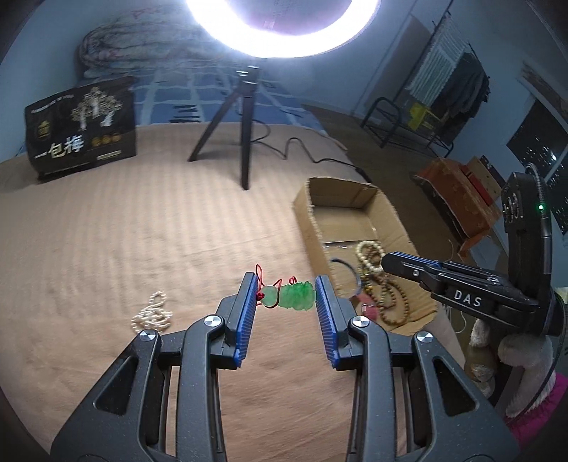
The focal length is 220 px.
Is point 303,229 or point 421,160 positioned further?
point 421,160

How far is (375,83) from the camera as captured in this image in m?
1.779

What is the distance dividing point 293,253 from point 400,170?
6.261 feet

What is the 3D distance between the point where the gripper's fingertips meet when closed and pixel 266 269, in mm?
149

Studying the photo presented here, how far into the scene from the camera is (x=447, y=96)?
182.1 cm

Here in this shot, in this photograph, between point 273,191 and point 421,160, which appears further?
point 421,160

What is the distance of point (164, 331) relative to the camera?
192 mm

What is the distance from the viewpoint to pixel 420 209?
4.742 ft

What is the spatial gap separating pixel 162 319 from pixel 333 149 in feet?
1.748

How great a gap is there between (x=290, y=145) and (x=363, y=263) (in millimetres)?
317

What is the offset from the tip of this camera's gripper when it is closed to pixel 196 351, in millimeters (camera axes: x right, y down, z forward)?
(-30, 8, -69)

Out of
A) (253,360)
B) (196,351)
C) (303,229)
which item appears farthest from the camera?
(303,229)

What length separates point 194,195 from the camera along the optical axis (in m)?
0.314

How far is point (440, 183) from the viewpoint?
4.794 feet

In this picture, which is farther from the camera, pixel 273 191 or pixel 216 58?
pixel 216 58

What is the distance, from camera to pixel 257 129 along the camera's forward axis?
19.33 inches

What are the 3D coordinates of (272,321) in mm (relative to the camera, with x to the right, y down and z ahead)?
(-13, 109, 238)

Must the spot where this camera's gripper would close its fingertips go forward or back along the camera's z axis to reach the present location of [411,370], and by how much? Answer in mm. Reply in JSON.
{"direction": "back", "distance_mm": 71}

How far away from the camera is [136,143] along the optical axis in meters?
0.302

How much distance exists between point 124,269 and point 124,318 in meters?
0.064

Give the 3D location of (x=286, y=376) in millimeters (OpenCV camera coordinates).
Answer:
(3, 167, 203)

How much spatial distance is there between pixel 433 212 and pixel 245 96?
1835 millimetres

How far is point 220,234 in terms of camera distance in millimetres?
289

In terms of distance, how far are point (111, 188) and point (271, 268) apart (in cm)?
29.6

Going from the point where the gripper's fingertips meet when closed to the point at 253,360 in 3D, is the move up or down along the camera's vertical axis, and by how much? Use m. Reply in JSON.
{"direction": "down", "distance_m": 0.112}

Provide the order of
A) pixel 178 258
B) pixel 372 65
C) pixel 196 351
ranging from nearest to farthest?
1. pixel 196 351
2. pixel 178 258
3. pixel 372 65

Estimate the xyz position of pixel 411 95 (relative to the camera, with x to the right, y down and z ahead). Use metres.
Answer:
(1.471, -1.526, 1.803)
